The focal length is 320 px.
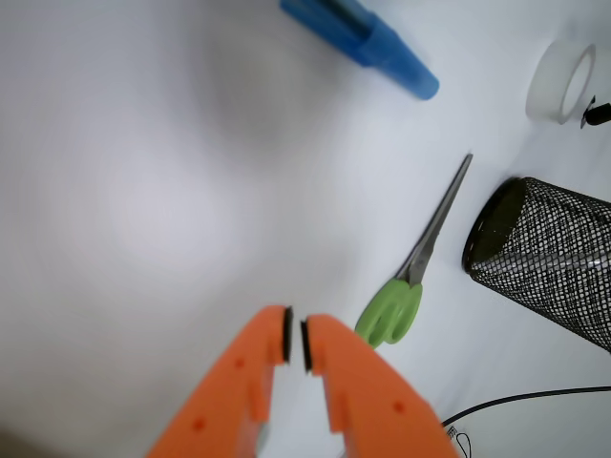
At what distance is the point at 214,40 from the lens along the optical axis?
69 millimetres

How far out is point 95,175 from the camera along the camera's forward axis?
6.6 centimetres

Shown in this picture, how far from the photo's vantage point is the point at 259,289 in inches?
4.35

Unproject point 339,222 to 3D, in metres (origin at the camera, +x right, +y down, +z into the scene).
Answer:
(0.009, -0.005, 0.124)

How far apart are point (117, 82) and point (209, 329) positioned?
7.2 centimetres

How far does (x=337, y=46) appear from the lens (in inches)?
3.36

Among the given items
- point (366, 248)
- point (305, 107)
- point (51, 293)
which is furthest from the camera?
point (366, 248)

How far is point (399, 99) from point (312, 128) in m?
0.040

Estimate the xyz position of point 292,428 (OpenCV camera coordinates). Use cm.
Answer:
(-1.3, 10.3, 17.3)

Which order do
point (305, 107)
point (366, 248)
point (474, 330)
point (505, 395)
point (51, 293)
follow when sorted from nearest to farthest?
point (51, 293), point (305, 107), point (366, 248), point (474, 330), point (505, 395)

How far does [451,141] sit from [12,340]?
0.167 m

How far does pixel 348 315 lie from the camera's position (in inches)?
6.31

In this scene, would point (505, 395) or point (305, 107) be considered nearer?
point (305, 107)

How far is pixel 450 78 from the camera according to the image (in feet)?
0.426

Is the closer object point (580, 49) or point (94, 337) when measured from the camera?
point (94, 337)

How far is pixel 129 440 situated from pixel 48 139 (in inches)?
3.63

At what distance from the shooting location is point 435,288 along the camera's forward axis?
22.9cm

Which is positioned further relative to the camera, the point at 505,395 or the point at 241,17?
the point at 505,395

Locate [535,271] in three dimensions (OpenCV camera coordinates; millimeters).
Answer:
(141, 24, 210)

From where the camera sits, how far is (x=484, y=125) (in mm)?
168

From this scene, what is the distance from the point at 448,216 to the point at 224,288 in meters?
0.139

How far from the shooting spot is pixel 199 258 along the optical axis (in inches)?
3.54

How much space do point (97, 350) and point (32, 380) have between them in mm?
14
